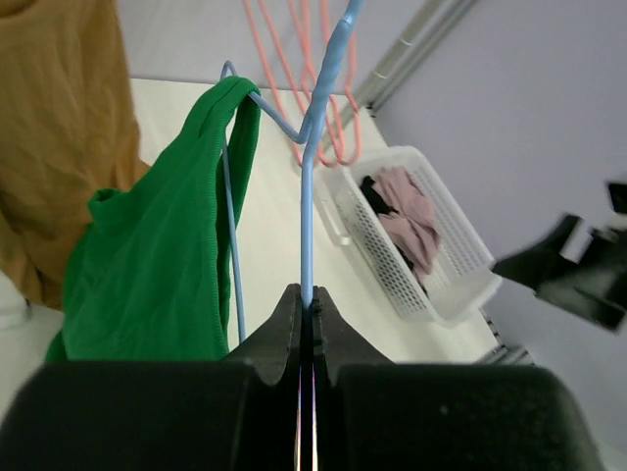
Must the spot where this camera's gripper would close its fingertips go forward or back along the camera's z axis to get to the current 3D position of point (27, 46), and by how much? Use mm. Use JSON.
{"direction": "forward", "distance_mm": 152}

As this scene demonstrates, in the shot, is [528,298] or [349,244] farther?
[528,298]

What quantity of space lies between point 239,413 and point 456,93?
1.002m

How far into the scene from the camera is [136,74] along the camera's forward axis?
2.173ft

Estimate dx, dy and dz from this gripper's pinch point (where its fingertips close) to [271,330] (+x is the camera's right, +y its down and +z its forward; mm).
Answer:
(-9, 3, -56)

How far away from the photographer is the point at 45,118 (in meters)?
0.364

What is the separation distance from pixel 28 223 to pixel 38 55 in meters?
0.189

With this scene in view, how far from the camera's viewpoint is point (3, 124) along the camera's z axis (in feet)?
1.038

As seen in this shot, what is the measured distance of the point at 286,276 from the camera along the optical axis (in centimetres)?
63.8

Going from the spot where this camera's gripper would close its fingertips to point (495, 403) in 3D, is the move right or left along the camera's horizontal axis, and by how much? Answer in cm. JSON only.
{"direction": "right", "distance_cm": 1.7}

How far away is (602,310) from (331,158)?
580 mm

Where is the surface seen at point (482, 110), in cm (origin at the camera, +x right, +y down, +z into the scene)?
(38.3, -29.3, 86.5)

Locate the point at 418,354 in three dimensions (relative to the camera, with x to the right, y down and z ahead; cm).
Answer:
(19.4, 21.6, 71.2)

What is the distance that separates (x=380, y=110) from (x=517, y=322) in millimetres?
657

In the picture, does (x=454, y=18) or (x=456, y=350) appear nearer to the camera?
(x=456, y=350)

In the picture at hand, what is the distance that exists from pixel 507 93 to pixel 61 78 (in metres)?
0.818

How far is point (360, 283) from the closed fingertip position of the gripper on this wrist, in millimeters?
575

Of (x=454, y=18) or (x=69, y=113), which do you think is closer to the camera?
(x=69, y=113)

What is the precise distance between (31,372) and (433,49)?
3.260 ft

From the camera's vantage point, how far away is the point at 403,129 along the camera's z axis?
40.75 inches

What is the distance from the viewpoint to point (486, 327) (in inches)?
33.74

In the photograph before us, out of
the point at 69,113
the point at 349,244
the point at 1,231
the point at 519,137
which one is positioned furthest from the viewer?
the point at 519,137

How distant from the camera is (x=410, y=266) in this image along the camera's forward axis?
714mm

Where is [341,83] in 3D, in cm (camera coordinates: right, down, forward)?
(6.6, -38.5, 94.6)

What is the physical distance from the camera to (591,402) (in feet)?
2.629

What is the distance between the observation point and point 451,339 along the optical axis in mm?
779

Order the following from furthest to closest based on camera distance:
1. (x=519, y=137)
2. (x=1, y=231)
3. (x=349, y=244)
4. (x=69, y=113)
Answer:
1. (x=519, y=137)
2. (x=349, y=244)
3. (x=69, y=113)
4. (x=1, y=231)
